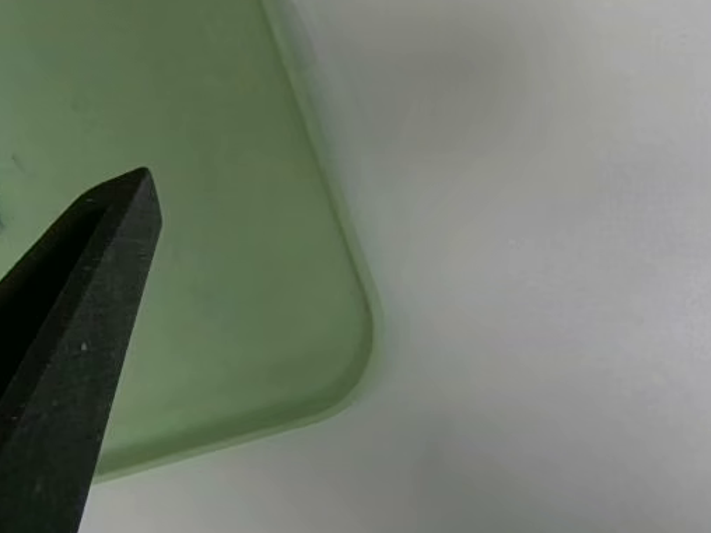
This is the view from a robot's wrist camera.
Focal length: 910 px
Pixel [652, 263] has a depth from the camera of 11.0 inches.
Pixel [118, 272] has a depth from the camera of 4.1 inches.
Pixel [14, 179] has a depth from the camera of 12.7 inches.
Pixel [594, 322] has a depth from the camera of 11.3 inches.
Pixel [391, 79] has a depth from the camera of 11.3 inches.
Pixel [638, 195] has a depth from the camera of 10.9 inches.
